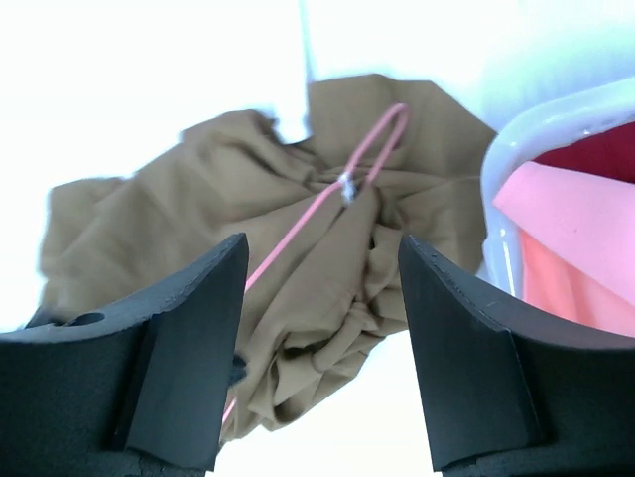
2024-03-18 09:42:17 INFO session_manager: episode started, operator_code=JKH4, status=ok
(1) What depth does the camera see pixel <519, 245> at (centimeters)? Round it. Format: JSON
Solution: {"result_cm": 21}
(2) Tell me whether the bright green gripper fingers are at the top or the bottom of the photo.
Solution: The gripper fingers are at the bottom, but they are black rather than bright green.
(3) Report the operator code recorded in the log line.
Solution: The operator code is JKH4.
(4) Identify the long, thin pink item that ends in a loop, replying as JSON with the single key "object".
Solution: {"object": "cord"}
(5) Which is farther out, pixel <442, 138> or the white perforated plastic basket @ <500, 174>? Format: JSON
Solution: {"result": "pixel <442, 138>"}
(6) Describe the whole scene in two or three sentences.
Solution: A crumpled brown piece of fabric lies on a bright white surface with a thin pink cord running across it. On the right is part of a white-rimmed container holding red and pink items. Two dark gripper fingers reach in from the bottom of the view.
